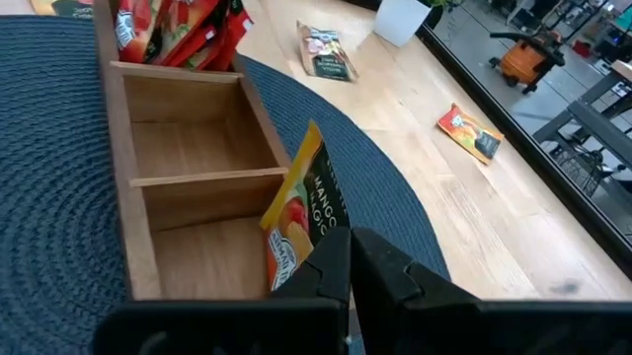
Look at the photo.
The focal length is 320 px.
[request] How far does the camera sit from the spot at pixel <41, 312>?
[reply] That's 12.6 centimeters.
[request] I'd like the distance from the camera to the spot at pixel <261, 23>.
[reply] Its depth is about 35.8 centimeters.
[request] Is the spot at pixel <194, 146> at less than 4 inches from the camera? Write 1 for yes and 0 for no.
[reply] 0
